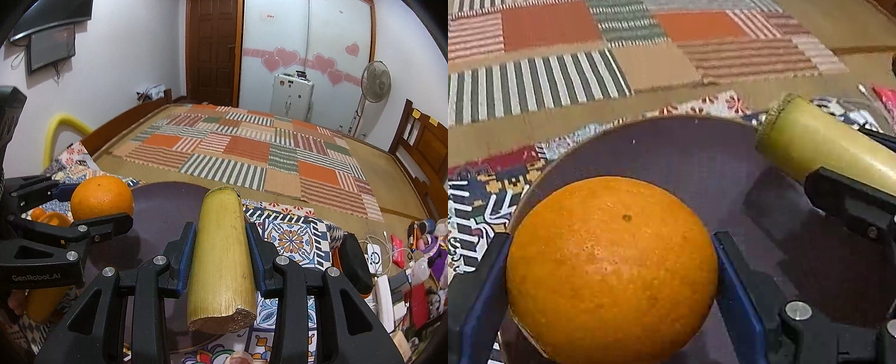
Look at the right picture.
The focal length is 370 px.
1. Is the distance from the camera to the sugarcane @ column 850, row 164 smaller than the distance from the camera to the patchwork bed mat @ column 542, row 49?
yep
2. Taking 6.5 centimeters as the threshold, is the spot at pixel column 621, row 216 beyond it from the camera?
yep
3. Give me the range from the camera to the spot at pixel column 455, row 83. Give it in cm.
It's about 48.7 centimeters away.
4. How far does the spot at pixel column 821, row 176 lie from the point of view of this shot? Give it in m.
Looks like 0.139 meters.
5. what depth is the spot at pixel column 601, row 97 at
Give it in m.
I'd say 0.517 meters.
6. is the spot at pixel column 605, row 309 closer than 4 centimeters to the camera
nope
